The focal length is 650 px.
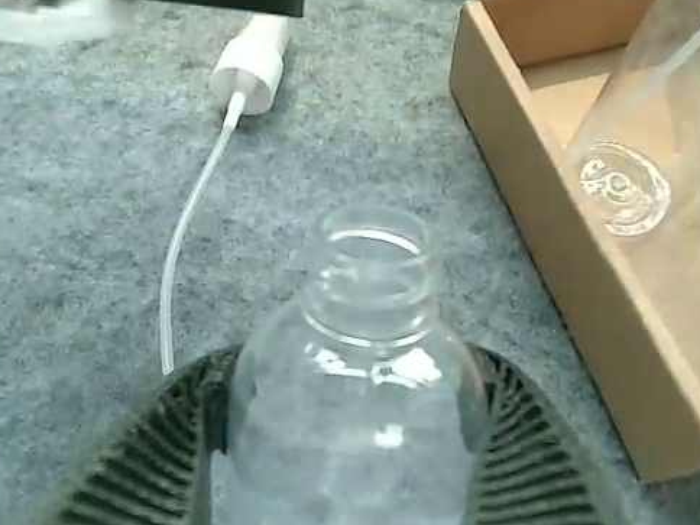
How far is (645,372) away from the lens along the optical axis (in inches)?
6.69

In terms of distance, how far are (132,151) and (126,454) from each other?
15.7cm

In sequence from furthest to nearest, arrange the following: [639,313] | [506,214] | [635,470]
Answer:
[506,214], [635,470], [639,313]

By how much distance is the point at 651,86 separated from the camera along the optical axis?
0.589 feet

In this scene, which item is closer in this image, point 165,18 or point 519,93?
point 519,93

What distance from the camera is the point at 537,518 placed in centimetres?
8.5

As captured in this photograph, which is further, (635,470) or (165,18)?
(165,18)

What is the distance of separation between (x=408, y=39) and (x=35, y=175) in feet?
0.484

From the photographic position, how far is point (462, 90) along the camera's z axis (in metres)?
0.233

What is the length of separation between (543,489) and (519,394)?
0.021 metres

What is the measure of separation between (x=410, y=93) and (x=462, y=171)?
0.127 ft

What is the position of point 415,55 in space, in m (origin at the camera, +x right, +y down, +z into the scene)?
(0.026, -0.081, 0.253)

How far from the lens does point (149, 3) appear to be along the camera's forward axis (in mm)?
259

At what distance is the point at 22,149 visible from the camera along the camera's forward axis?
8.89 inches

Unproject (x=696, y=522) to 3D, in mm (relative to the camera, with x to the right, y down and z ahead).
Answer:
(95, 71, 184)

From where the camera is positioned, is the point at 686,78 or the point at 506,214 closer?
the point at 506,214

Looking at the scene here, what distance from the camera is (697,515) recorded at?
0.185m

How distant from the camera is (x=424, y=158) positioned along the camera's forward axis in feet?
0.760

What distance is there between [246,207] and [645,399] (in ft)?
0.436

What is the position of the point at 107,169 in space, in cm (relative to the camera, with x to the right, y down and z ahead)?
(-8.4, -3.2, 22.4)

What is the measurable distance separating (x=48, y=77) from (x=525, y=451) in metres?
0.221

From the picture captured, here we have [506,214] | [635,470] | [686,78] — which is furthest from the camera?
[686,78]

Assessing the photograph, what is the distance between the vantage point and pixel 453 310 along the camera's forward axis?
207 millimetres
